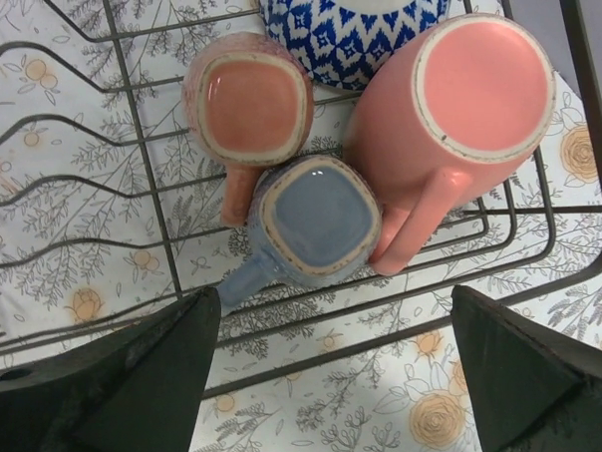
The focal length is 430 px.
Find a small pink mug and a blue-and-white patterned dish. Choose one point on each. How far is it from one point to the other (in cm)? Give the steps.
Small pink mug: pixel (246, 82), depth ≈ 16.3 cm
Blue-and-white patterned dish: pixel (343, 35), depth ≈ 22.2 cm
Gap across the image ≈ 6.0 cm
Depth gap = 22.2 - 16.3 = 5.9 cm
Distance = √(gap across the image² + depth gap²) = √(6.0² + 5.9²) = 8.4 cm
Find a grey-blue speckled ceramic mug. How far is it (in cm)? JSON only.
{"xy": [313, 219], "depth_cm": 16.7}
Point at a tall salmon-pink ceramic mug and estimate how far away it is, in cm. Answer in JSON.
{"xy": [449, 124], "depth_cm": 15.9}
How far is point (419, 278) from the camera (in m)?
0.291
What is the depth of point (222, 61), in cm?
16.1
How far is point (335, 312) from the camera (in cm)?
28.4
